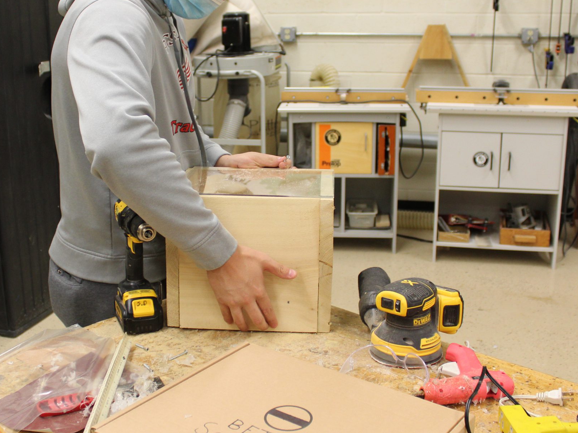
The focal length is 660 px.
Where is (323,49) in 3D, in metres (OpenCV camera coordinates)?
(0.21, -1.02, 4.05)

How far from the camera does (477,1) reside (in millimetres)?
3845

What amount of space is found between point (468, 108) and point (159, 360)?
255 centimetres

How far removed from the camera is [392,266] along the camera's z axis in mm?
3447

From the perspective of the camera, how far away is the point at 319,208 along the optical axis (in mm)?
1140

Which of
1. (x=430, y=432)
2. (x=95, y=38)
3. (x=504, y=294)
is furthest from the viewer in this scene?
(x=504, y=294)

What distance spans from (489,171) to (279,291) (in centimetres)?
244

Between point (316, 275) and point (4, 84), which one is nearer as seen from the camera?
point (316, 275)

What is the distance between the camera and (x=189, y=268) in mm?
1152

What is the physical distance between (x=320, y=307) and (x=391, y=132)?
7.88 feet

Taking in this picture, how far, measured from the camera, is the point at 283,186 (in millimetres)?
1224

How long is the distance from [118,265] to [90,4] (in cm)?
48

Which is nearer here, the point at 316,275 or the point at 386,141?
the point at 316,275

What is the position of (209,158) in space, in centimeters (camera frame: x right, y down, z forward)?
(-17, -13, 145)

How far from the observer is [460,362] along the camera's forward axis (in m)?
1.06

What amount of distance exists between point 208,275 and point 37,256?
6.09 feet

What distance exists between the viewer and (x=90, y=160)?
3.37ft

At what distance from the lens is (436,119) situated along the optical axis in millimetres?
4097

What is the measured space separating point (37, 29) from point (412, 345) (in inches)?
84.5

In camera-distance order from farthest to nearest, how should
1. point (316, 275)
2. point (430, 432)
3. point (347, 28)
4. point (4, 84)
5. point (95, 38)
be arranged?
point (347, 28) > point (4, 84) > point (316, 275) > point (95, 38) > point (430, 432)

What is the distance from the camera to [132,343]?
3.64 ft

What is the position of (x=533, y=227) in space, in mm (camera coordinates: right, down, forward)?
(1284, 58, 3589)

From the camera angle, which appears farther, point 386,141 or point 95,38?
point 386,141
